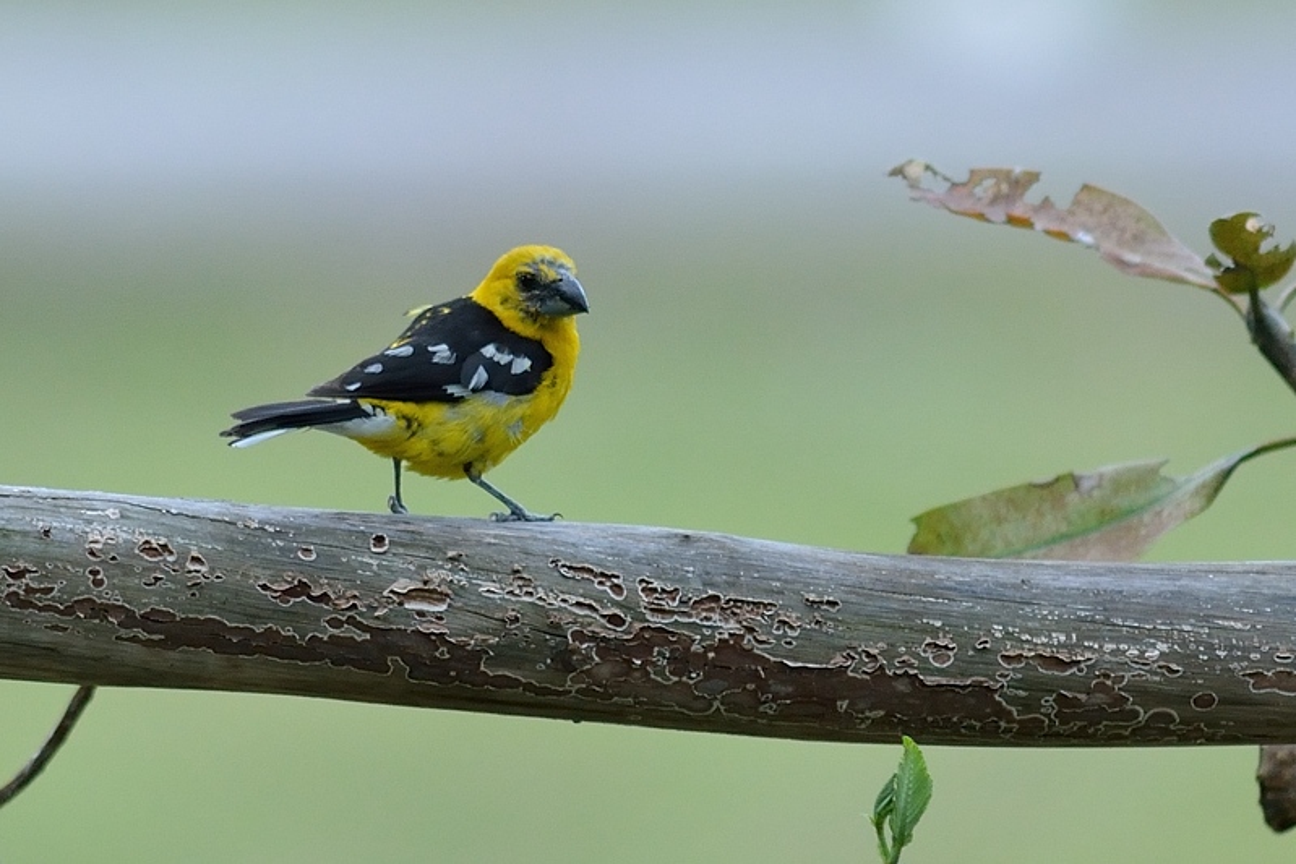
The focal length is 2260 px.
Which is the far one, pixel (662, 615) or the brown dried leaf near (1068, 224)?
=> Of pixel (662, 615) and the brown dried leaf near (1068, 224), the more remote from the camera is the brown dried leaf near (1068, 224).
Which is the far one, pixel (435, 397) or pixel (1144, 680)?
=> Of pixel (435, 397) and pixel (1144, 680), the more remote from the camera is pixel (435, 397).
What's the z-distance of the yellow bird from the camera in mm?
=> The yellow bird appears at a camera distance of 1038 mm.
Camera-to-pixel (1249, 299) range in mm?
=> From the viewpoint of this photo, pixel (1249, 299) is 958 mm away.
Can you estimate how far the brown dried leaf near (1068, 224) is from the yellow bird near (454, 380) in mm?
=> Measured in 3D, the distance from the yellow bird near (454, 380) to the brown dried leaf near (1068, 224) is 285 mm.
